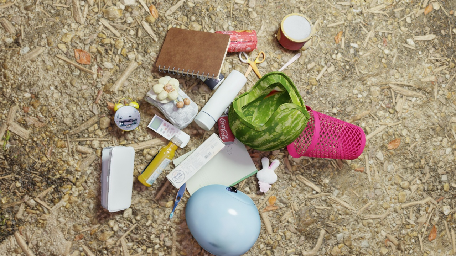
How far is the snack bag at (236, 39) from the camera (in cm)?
114.9
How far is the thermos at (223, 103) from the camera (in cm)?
112.3
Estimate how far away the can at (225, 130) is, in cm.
113.0
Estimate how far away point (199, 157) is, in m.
1.05
